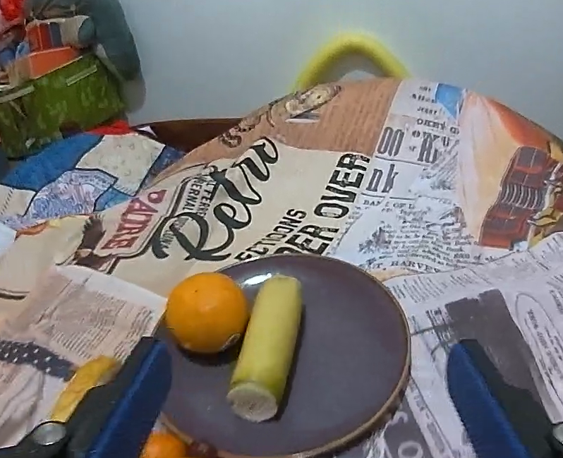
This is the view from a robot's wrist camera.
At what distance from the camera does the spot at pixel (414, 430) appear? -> ~246 mm
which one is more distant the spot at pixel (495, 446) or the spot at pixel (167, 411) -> the spot at pixel (167, 411)
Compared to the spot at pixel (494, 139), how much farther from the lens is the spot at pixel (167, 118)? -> ~1224 mm
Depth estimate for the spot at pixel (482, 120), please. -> ~605 mm
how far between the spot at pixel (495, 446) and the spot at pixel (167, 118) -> ~1880 mm
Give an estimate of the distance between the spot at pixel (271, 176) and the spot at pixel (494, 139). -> ~329 mm
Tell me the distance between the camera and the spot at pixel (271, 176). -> ~583 mm
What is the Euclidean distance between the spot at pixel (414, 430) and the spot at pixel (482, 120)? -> ~516 mm
